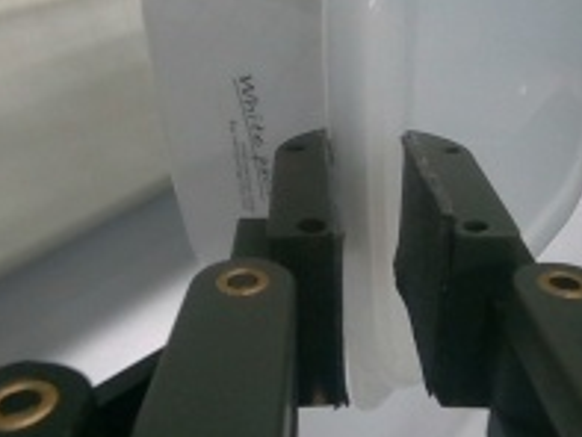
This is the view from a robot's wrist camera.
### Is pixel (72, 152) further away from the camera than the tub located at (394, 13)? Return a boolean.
True

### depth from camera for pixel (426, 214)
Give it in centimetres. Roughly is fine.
9 cm, roughly.

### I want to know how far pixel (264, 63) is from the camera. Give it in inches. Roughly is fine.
Roughly 5 in.

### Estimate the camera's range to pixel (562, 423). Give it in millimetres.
Approximately 61 mm.

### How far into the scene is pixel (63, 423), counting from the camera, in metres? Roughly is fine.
I'd say 0.06 m.

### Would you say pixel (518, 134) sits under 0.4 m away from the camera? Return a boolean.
True

